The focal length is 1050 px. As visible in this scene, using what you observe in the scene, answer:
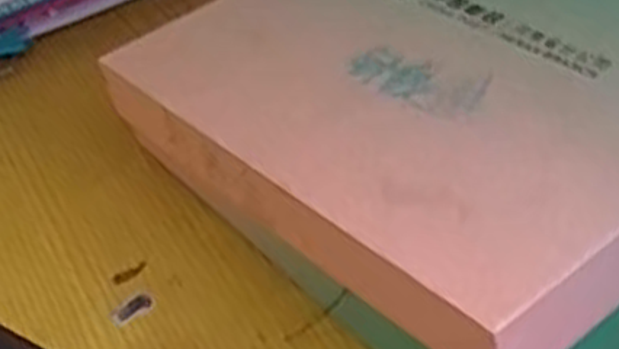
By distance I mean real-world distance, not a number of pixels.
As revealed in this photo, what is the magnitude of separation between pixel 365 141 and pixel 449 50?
0.154 ft

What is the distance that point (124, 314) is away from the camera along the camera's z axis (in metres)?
0.30

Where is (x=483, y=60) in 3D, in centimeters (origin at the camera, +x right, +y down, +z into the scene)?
(4.7, -3.1, 28.2)

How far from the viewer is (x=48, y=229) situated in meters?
0.33

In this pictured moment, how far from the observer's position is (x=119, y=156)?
0.35m

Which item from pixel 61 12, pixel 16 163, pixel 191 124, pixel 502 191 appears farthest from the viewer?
pixel 61 12

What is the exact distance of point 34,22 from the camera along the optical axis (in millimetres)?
410

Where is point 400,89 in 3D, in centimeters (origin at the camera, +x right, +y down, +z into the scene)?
(2.4, -2.3, 28.0)

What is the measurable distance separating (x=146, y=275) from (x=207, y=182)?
1.40 inches

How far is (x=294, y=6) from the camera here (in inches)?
12.85

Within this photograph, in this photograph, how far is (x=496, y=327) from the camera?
20.9 centimetres

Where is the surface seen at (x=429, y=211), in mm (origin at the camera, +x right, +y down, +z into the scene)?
(27, 8, 237)

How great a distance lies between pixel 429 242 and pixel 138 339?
10.2cm

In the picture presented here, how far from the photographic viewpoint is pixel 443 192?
0.795ft

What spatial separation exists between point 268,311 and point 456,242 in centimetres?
8.1

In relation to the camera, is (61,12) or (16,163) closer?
(16,163)

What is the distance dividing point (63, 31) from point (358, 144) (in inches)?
7.68

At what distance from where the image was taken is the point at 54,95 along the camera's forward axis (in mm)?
385

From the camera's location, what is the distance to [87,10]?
417 mm

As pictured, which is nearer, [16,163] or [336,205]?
[336,205]

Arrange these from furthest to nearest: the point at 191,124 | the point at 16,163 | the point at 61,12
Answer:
the point at 61,12 > the point at 16,163 > the point at 191,124

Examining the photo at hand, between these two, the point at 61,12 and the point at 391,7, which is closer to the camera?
the point at 391,7
